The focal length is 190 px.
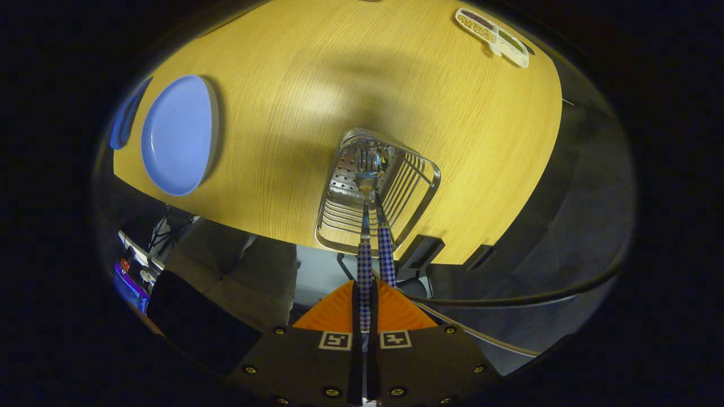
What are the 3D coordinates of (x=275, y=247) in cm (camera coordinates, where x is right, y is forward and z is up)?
(-27.5, 50.1, -12.6)

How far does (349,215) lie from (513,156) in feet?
0.94

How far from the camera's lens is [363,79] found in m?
0.15

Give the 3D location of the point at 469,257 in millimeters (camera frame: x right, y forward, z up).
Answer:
(232, 360, -120)

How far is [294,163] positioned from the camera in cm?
21.3

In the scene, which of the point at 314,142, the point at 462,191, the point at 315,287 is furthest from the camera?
the point at 315,287

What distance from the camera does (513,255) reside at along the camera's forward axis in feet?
1.54

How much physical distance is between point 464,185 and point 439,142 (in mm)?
87

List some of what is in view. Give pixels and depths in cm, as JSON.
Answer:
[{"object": "holder", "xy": [346, 183], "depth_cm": 22.7}]

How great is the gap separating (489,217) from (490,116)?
20.9cm

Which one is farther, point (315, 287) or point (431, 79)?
point (315, 287)

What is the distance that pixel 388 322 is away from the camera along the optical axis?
0.259ft

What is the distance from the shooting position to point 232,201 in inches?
9.29

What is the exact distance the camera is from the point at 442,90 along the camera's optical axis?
0.16 m

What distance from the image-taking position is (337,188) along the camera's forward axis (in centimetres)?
23.0

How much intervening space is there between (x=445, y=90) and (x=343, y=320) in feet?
0.88

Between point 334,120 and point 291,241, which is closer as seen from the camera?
point 334,120

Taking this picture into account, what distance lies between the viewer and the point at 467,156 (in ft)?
0.71
